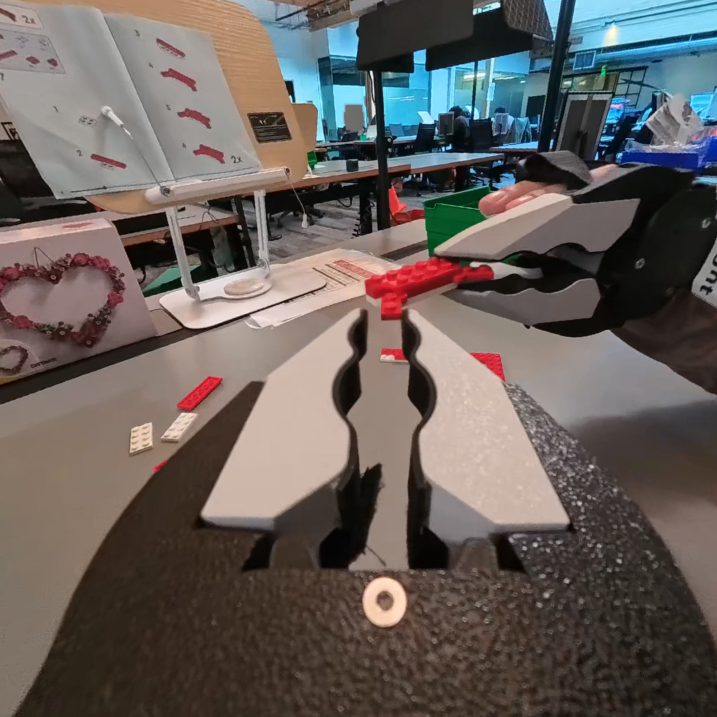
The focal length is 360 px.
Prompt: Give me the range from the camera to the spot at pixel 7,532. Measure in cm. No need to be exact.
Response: About 26cm.

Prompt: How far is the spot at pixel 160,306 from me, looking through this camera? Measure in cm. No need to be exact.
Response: About 57cm.

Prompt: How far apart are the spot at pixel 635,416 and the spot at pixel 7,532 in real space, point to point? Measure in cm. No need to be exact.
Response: About 48cm.

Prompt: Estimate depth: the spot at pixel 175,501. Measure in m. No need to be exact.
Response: About 0.07m.

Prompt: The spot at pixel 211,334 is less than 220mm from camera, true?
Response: No.

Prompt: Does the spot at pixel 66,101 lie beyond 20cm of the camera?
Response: Yes.

